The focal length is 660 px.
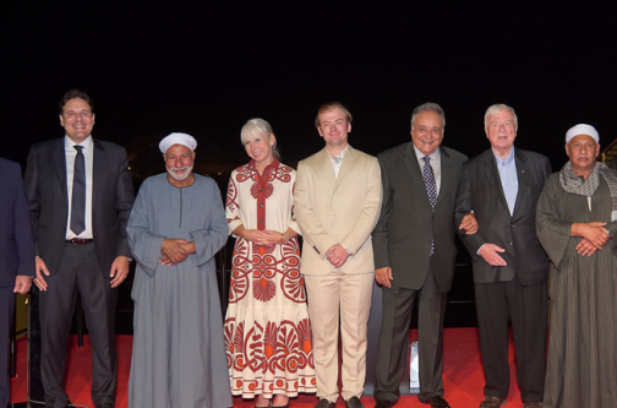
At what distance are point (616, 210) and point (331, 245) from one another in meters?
1.49

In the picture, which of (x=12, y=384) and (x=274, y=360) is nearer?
(x=274, y=360)

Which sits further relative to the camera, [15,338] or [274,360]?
[15,338]

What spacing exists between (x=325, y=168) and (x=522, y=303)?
4.26 ft

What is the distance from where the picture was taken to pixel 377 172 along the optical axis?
142 inches

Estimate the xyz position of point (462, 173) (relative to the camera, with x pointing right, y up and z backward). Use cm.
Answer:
(87, 17, -369)

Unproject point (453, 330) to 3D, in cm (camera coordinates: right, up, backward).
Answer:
(133, -115, -601)

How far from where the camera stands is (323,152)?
3.61m

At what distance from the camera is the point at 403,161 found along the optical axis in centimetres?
363

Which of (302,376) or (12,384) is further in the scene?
(12,384)

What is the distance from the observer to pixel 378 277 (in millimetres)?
3618

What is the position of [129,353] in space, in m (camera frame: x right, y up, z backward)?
(-1.45, -1.21, -5.46)

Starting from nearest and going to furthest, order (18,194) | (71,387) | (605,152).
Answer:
1. (18,194)
2. (71,387)
3. (605,152)

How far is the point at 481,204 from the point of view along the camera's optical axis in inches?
144

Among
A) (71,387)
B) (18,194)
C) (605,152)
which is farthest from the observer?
(605,152)

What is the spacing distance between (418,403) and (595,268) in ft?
3.96

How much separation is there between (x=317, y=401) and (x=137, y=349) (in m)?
1.02

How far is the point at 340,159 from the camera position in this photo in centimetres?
361

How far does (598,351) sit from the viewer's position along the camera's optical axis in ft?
10.9

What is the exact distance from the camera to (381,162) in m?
3.69

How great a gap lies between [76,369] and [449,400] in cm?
263

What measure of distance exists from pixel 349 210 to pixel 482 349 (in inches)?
43.1

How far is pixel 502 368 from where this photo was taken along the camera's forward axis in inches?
142
